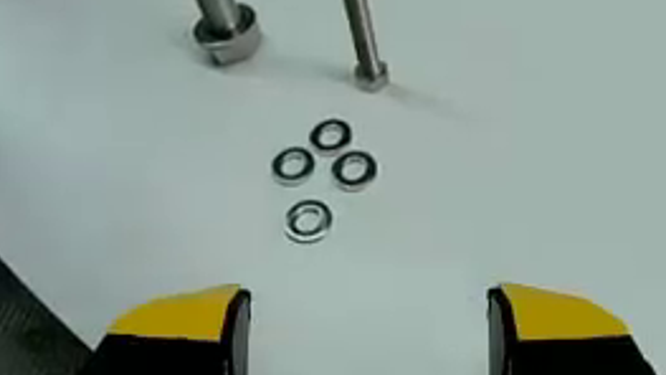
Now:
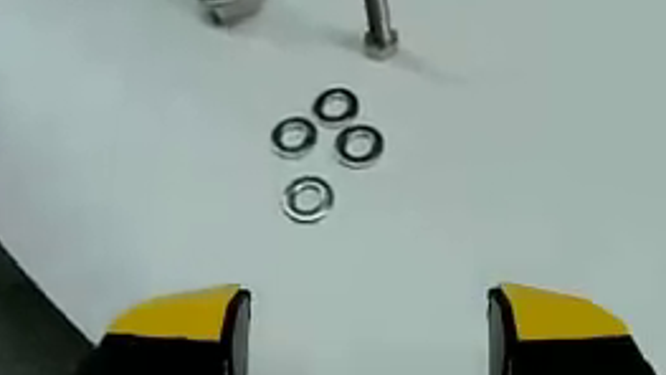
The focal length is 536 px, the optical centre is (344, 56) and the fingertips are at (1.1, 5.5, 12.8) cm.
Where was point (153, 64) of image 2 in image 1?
[156, 105]
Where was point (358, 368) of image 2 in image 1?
out of view
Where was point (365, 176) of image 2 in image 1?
[361, 198]
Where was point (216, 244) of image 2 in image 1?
[221, 263]
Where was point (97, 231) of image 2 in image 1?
[108, 259]
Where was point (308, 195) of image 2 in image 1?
[308, 217]
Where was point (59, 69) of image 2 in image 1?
[66, 113]
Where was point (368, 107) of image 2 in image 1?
[361, 135]
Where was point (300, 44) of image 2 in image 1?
[295, 80]
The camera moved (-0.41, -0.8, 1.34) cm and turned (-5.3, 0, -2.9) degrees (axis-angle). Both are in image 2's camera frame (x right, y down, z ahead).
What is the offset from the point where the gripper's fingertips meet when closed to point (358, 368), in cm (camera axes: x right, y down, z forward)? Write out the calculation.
In image 1: out of view, so can't triangulate
Estimated depth ≈ 15.0 cm
Right of the camera ≈ 0.5 cm
Down from the camera ≈ 10.0 cm
From the fingertips = (right, down, depth) - fingertips = (0.5, 10.0, 15.0) - (1.1, 5.5, 12.8) = (-0.6, 4.5, 2.2) cm
Between the fingers? no
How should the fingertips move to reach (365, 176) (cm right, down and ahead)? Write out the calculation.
In image 1: (361, 198)
Lens distortion: small
Without the rotation = (361, 198) rotated by (5.3, 0, 2.9) degrees = (355, 147)
Parallax in y = 147 - 176 = -29 px
Pixels from centre = 147 - 56 = 91 px
Depth = (focal length · move down - pixels from centre · move ahead) / parallax = (536 · (-0.8) - 91 · 1.34) / (-29) = (-428.8 - 121.94) / (-29) = -550.74 / (-29) = 19.0 cm
Right of the camera = (x - centre x) · depth / focal length = (365 - 344) · 19.0 / 536 = 0.7 cm
Down from the camera = (y - centre y) · depth / focal length = (176 - 56) · 19.0 / 536 = 4.3 cm
From the fingertips = (right, down, depth) - fingertips = (0.7, 4.3, 19.0) - (1.1, 5.5, 12.8) = (-0.4, -1.2, 6.2) cm
Between the fingers? no
